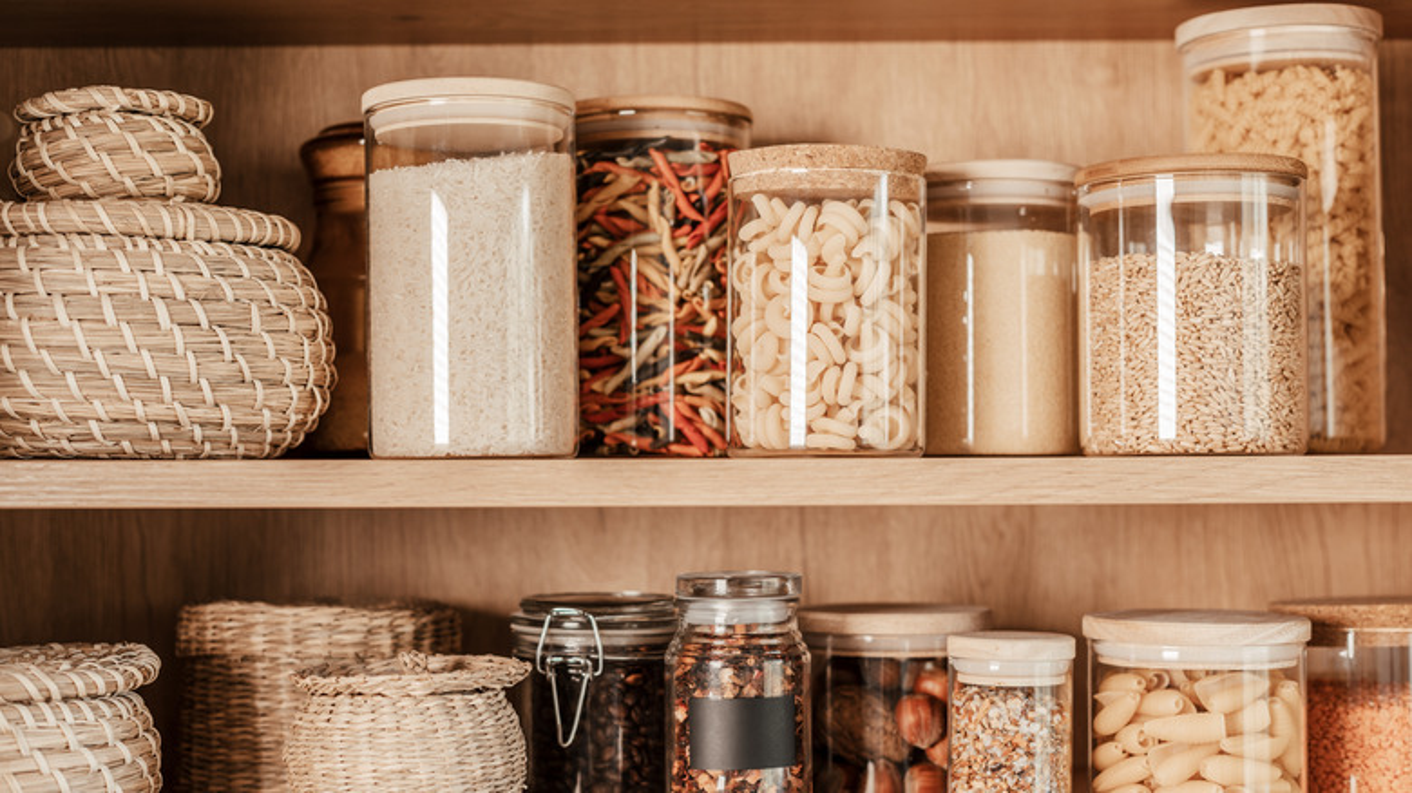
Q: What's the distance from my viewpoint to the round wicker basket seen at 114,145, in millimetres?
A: 1017 mm.
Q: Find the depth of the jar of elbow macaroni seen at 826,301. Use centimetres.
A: 99.9 cm.
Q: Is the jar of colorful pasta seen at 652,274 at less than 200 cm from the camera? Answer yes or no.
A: Yes.
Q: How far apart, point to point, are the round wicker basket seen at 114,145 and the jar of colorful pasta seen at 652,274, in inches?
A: 10.6 in.
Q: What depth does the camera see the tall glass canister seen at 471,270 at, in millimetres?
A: 995 mm.
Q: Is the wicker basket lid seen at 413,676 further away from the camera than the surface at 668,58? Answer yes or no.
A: No.
